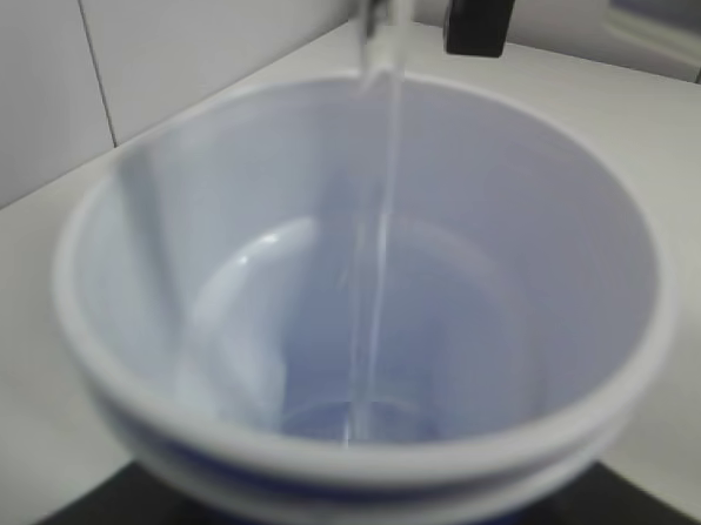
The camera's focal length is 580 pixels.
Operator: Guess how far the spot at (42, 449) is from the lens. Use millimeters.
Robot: 237 mm.
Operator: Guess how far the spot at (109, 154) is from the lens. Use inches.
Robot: 16.1 in.
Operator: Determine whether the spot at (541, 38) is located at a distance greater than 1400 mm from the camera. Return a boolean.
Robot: False
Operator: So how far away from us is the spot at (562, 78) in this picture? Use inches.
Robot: 22.1 in.
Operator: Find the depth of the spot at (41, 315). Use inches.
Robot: 11.4 in.
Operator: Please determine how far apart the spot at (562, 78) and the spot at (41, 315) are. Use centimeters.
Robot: 49.4 cm.
